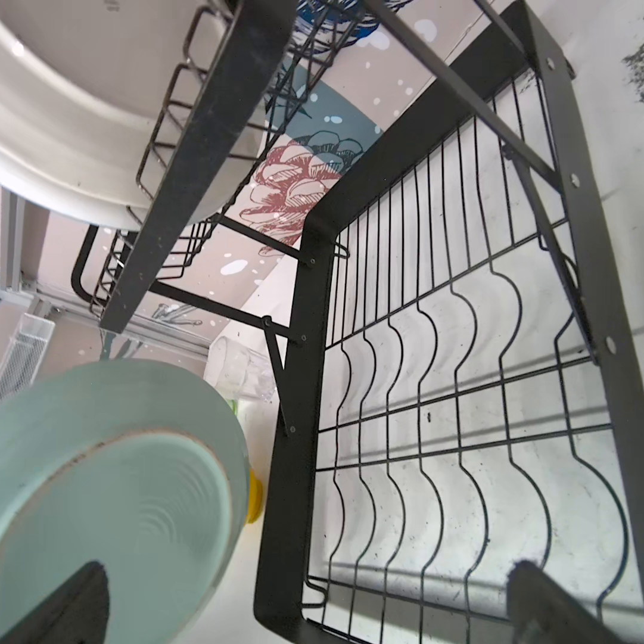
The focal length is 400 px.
Please estimate the fingertips' distance from the pale green plate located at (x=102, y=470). 0.153 metres
